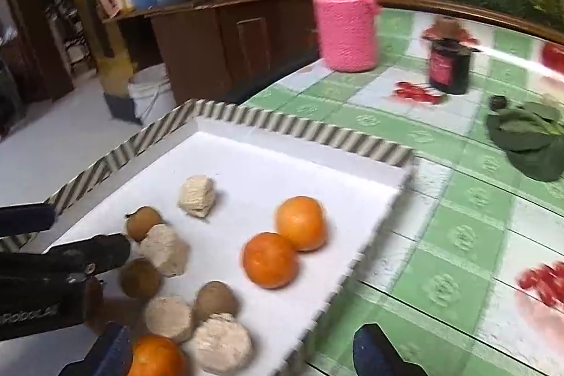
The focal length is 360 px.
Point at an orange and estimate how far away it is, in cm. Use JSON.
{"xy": [268, 256], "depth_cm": 18.9}
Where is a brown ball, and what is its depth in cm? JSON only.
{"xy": [214, 298], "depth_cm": 18.3}
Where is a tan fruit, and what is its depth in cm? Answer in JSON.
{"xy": [143, 218], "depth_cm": 23.5}
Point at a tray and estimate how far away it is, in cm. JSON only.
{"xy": [262, 157], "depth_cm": 29.8}
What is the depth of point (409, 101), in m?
0.341
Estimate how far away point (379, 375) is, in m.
0.089
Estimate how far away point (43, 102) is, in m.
3.262
